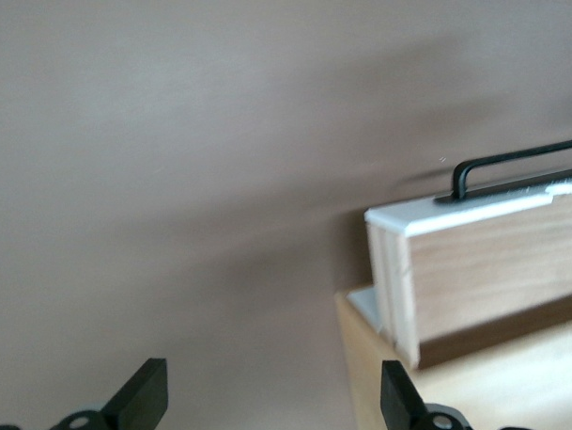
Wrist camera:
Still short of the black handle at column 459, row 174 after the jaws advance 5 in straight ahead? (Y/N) Y
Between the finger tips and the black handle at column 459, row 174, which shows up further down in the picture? the finger tips
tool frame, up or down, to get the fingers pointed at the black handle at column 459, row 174 up
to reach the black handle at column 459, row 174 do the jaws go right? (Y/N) Y
